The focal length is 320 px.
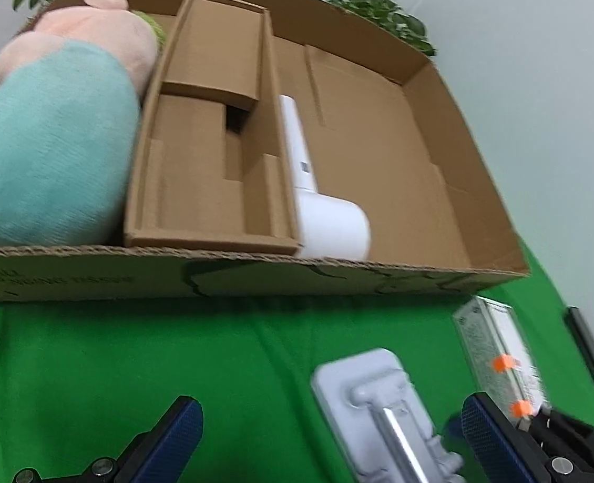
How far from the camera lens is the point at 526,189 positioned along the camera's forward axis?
61.7 centimetres

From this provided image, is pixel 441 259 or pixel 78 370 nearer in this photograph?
pixel 78 370

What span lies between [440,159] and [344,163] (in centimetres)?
16.2

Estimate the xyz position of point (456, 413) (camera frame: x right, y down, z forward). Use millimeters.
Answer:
(116, 123, 190)

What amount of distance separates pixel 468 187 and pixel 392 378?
270mm

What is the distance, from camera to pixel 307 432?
14.7cm

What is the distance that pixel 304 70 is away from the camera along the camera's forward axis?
0.343 metres

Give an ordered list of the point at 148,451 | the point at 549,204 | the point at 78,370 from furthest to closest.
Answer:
1. the point at 549,204
2. the point at 78,370
3. the point at 148,451

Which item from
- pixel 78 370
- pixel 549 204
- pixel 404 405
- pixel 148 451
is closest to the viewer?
pixel 148 451

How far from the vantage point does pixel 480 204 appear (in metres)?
0.321

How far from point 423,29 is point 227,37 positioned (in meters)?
0.997

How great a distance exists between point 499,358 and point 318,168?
21.4cm

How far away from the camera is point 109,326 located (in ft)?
0.477

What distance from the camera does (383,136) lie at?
13.89 inches

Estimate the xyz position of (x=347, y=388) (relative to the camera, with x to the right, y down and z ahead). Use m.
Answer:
(0.026, 0.078, 0.158)

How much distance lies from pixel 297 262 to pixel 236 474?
0.105 meters

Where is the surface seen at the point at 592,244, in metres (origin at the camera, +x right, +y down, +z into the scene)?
(0.607, -0.028, 0.463)

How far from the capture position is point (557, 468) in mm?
44

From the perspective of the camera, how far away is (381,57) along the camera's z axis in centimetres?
40.1

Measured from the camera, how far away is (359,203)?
278 mm

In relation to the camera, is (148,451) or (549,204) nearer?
(148,451)

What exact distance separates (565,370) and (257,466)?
1.461 ft

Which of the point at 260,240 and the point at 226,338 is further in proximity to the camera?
the point at 226,338
